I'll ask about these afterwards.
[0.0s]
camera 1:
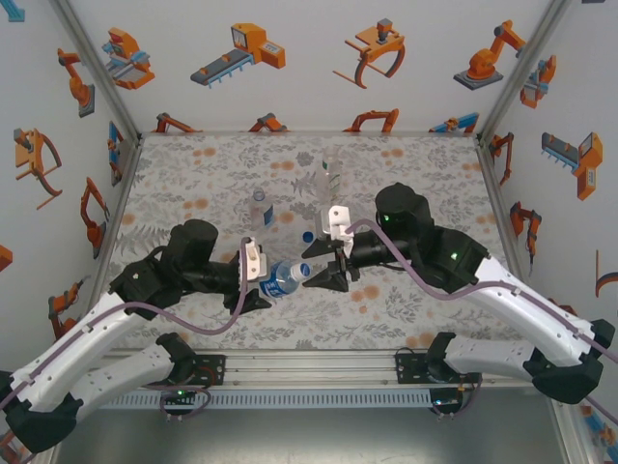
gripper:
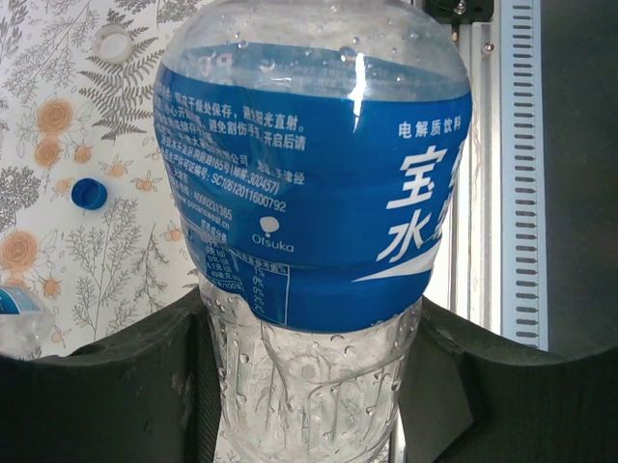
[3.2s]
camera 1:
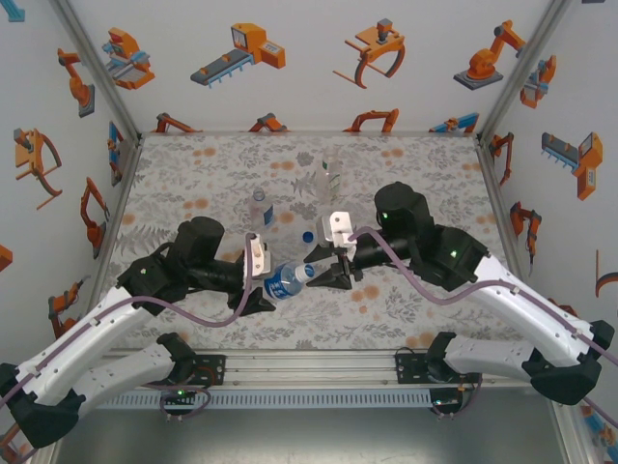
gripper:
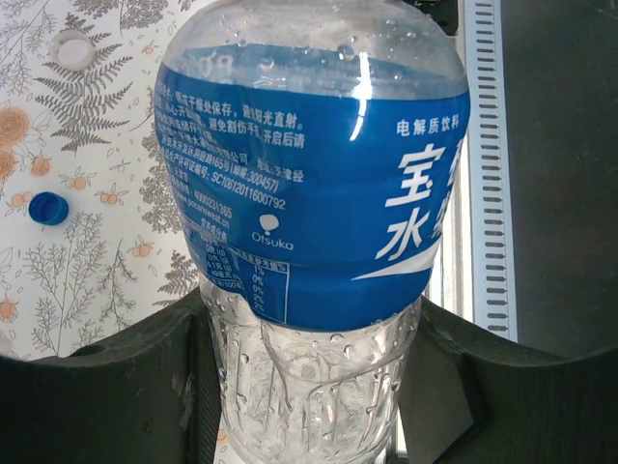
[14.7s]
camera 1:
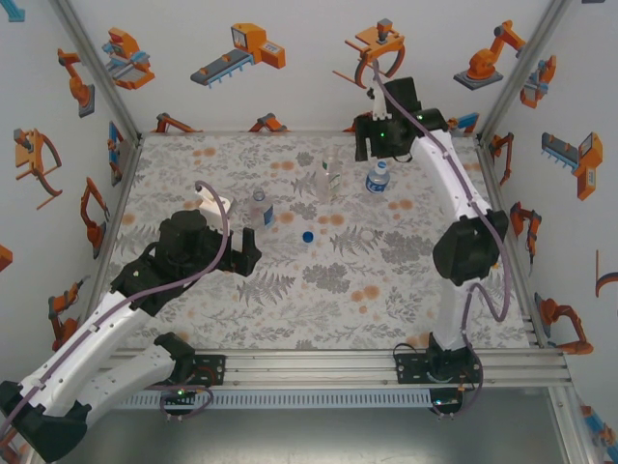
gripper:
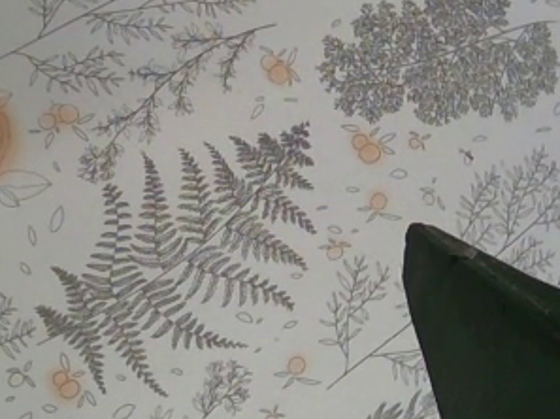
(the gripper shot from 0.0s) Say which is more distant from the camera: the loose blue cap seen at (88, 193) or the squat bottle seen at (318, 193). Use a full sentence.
Of the two, the loose blue cap seen at (88, 193) and the squat bottle seen at (318, 193), the farther is the loose blue cap.
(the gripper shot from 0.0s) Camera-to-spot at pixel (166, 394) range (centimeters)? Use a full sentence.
As far as I can tell, the spot at pixel (166, 394) is 8.1 cm from the camera.
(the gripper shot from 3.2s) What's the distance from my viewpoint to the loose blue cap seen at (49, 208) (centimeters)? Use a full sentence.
The loose blue cap seen at (49, 208) sits 35.5 cm from the camera.
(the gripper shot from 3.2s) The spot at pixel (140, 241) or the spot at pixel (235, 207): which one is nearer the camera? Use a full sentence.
Of the spot at pixel (140, 241) and the spot at pixel (235, 207), the shallower in depth is the spot at pixel (235, 207).
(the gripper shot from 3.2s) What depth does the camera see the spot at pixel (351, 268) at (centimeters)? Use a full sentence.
From the lens, the spot at pixel (351, 268) is about 6.6 cm away.
